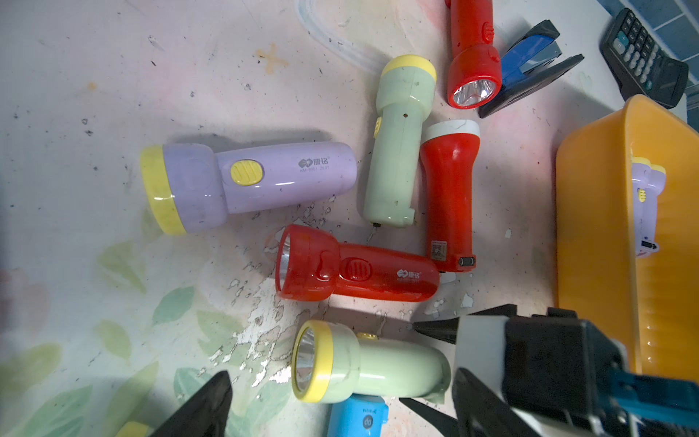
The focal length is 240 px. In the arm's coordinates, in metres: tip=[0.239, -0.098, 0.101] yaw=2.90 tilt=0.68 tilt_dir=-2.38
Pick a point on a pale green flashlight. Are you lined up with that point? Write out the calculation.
Pale green flashlight: pixel (409, 76)
Where the gripper would land if lowered straight down: (290, 318)
Gap right in the image ≈ 0.076 m
Gap up in the image ≈ 0.169 m
Image right, in the arm's axes = (cos(yaw), sin(yaw)) = (cos(2.90), sin(2.90)) = (-0.971, 0.239)
Image up, in the arm's axes = (-sin(yaw), cos(yaw)) = (-0.239, -0.971)
Move = gap right × image right + gap up × image up = 0.076 × (-0.971, 0.239) + 0.169 × (-0.239, -0.971) = (-0.114, -0.146) m
New position = tip + move = (0.239, -0.098) + (-0.114, -0.146) = (0.125, -0.244) m
Distance to move = √((-0.114)² + (-0.146)²) = 0.185 m
Lined up (within 0.02 m)? 0.185 ≥ 0.02, so no
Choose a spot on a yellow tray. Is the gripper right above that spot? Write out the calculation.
Yellow tray: pixel (620, 283)
Where the gripper would land if lowered straight down: (290, 318)
Gap right in the image ≈ 0.301 m
Gap up in the image ≈ 0.020 m
Image right, in the arm's axes = (cos(yaw), sin(yaw)) = (cos(2.90), sin(2.90)) = (-0.971, 0.239)
Image up, in the arm's axes = (-sin(yaw), cos(yaw)) = (-0.239, -0.971)
Move = gap right × image right + gap up × image up = 0.301 × (-0.971, 0.239) + 0.020 × (-0.239, -0.971) = (-0.297, 0.053) m
New position = tip + move = (0.239, -0.098) + (-0.297, 0.053) = (-0.058, -0.045) m
Distance to move = √((-0.297)² + 0.053²) = 0.302 m
Lined up (within 0.02 m)? 0.302 ≥ 0.02, so no
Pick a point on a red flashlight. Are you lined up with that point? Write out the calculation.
Red flashlight: pixel (474, 78)
Where the gripper would land if lowered straight down: (290, 318)
Gap right in the image ≈ 0.152 m
Gap up in the image ≈ 0.192 m
Image right, in the arm's axes = (cos(yaw), sin(yaw)) = (cos(2.90), sin(2.90)) = (-0.971, 0.239)
Image up, in the arm's axes = (-sin(yaw), cos(yaw)) = (-0.239, -0.971)
Move = gap right × image right + gap up × image up = 0.152 × (-0.971, 0.239) + 0.192 × (-0.239, -0.971) = (-0.193, -0.150) m
New position = tip + move = (0.239, -0.098) + (-0.193, -0.150) = (0.046, -0.248) m
Distance to move = √((-0.193)² + (-0.150)²) = 0.244 m
Lined up (within 0.02 m)? 0.244 ≥ 0.02, so no
